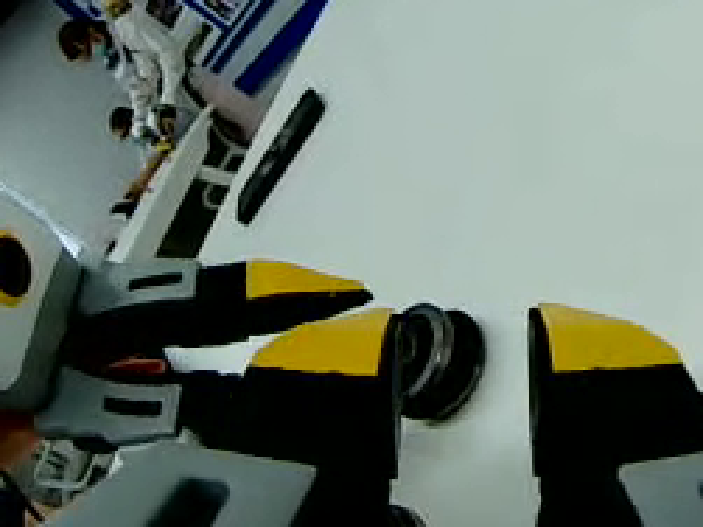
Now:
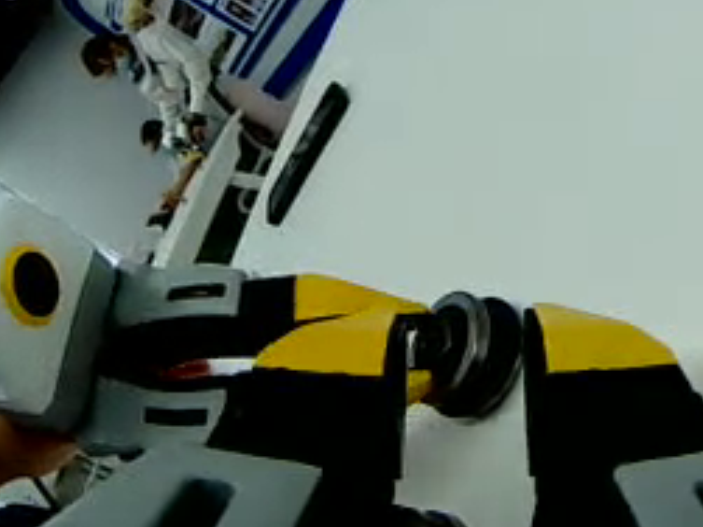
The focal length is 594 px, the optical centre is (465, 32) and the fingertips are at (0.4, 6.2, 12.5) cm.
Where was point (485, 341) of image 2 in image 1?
[448, 350]
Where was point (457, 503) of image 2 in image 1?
[416, 497]
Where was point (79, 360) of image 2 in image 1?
[45, 344]
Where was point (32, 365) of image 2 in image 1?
[1, 345]
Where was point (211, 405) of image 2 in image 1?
[166, 398]
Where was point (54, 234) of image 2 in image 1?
[27, 220]
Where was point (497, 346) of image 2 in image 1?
[458, 355]
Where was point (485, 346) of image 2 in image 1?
[448, 354]
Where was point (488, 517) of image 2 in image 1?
[455, 512]
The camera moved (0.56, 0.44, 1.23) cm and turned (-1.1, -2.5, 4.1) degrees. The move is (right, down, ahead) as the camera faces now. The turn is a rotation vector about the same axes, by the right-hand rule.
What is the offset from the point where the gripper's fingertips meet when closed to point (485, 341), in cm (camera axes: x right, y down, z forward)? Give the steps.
Match in image 1: (448, 350)
Lens distortion: too large to triangulate
Depth by eye ≈ 16.7 cm
Right of the camera ≈ 0.6 cm
Down from the camera ≈ 9.6 cm
Offset = (right, down, depth) − fingertips = (0.6, 9.6, 16.7) − (0.4, 6.2, 12.5) = (0.2, 3.4, 4.2) cm
Between the fingers? no
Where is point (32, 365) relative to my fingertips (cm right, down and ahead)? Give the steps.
Match in image 1: (1, 345)
Lens distortion: too large to triangulate
Depth by eye ≈ 13.1 cm
Right of the camera ≈ -14.1 cm
Down from the camera ≈ 10.8 cm
Offset = (right, down, depth) − fingertips = (-14.1, 10.8, 13.1) − (0.4, 6.2, 12.5) = (-14.5, 4.6, 0.6) cm
Between the fingers? no
